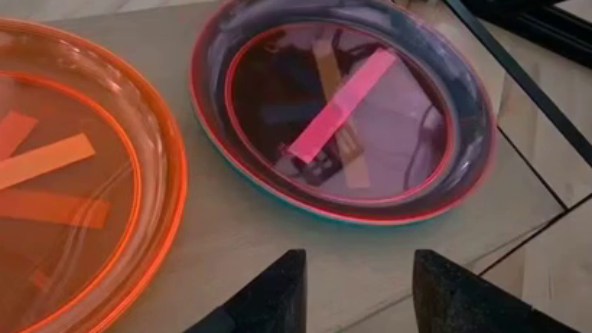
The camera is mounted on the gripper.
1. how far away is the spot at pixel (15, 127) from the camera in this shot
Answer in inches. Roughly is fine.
Somewhere near 8 inches.
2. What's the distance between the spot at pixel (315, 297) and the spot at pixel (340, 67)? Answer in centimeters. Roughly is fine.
Straight line: 13 centimeters.
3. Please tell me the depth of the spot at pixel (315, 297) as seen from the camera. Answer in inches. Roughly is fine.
The spot at pixel (315, 297) sits about 7 inches away.
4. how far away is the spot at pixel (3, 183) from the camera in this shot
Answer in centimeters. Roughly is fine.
Roughly 18 centimeters from the viewpoint.
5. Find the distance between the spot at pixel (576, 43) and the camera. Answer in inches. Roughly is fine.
That's 24 inches.
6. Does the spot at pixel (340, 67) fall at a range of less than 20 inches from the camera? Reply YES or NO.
YES
